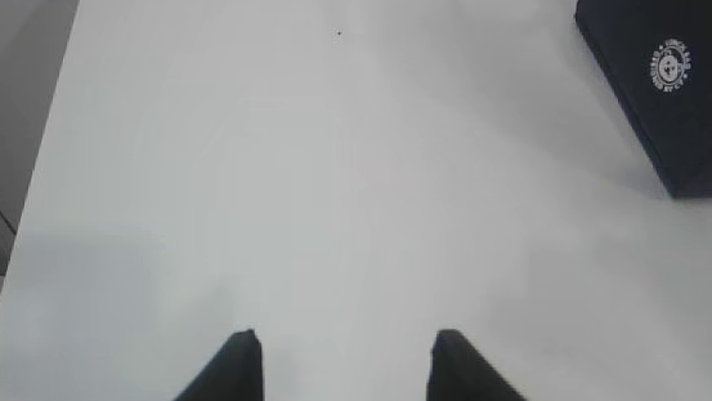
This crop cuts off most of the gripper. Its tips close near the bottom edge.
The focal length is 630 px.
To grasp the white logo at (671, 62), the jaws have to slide right.
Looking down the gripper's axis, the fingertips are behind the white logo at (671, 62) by 33 cm.
